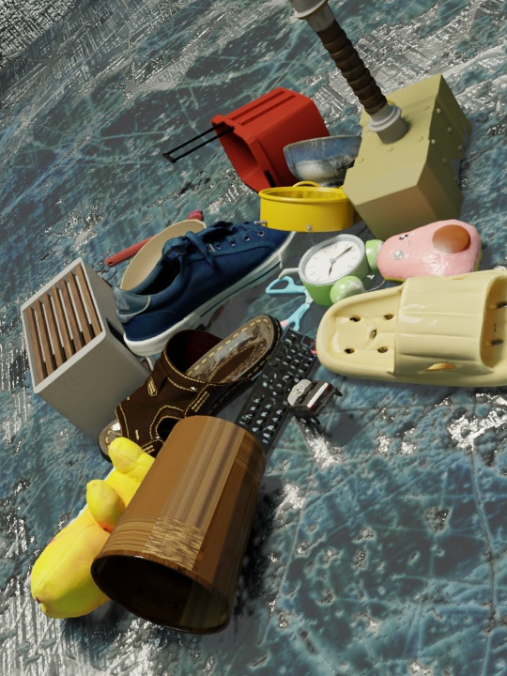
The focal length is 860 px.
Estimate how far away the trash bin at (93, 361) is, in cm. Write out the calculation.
Edge pixels: (31, 296), (128, 395)
Physical size parallel to the image plane ~ 18.5 cm
Size in pixels = sqrt((128 - 31)**2 + (395 - 296)**2) = 139 px
Distance from the camera = focal length * physical size / size in pixels = 860 * 18.5 / 139 = 114.5 cm
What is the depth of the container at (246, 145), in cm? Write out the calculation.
Edge pixels: (170, 162), (311, 99)
Physical size parallel to the image plane ~ 21.4 cm
Size in pixels = sqrt((311 - 170)**2 + (162 - 99)**2) = 154 px
Distance from the camera = focal length * physical size / size in pixels = 860 * 21.4 / 154 = 119.5 cm
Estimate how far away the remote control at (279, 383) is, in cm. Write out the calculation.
Edge pixels: (306, 336), (254, 435)
Physical size parallel to the image plane ~ 11.9 cm
Size in pixels = sqrt((306 - 254)**2 + (435 - 336)**2) = 112 px
Distance from the camera = focal length * physical size / size in pixels = 860 * 11.9 / 112 = 91.4 cm
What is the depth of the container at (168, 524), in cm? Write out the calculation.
Edge pixels: (206, 416), (154, 623)
Physical size parallel to the image plane ~ 20.2 cm
Size in pixels = sqrt((206 - 154)**2 + (623 - 416)**2) = 213 px
Distance from the camera = focal length * physical size / size in pixels = 860 * 20.2 / 213 = 81.6 cm
